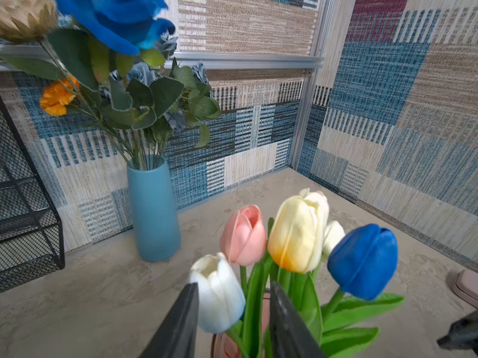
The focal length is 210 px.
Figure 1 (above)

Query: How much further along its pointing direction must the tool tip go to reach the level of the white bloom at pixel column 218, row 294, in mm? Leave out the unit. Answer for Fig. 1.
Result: 16
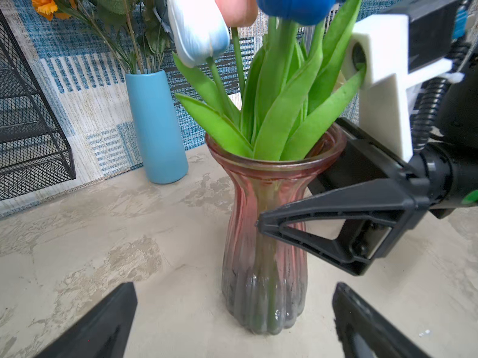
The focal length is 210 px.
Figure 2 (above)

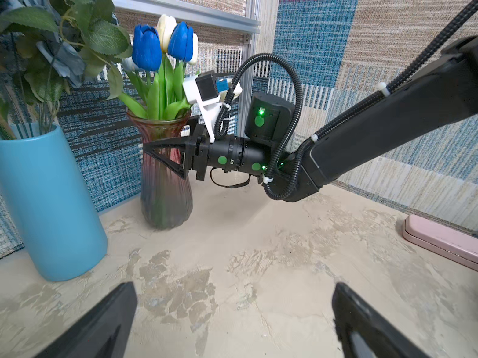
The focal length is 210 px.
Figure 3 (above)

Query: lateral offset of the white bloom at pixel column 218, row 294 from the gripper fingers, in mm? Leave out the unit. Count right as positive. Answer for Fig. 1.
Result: -7
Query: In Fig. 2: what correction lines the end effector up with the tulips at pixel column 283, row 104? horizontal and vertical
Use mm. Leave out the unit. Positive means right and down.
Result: [+31, -70]
